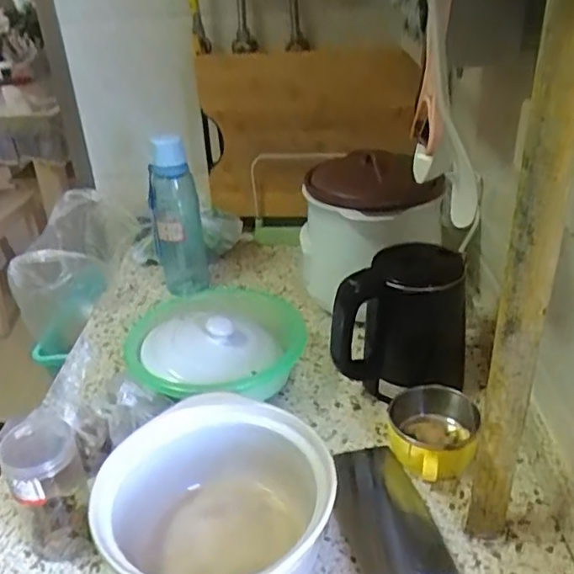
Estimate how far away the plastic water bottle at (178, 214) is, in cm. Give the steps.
Edge pixels: (162, 136), (188, 294)
Physical span ≈ 25.4 cm
Apparent span = √((188 − 162)² + (294 − 136)²) = 160 px
Focal length ≈ 610 px
Distance from the camera = focal length × physical span / apparent span = 610 × 25.4 / 160 = 96.8 cm
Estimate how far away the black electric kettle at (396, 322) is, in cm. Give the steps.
Edge pixels: (390, 246), (389, 401)
Physical span ≈ 18.8 cm
Apparent span = √((390 − 389)² + (401 − 246)²) = 155 px
Distance from the camera = focal length × physical span / apparent span = 610 × 18.8 / 155 = 74.0 cm
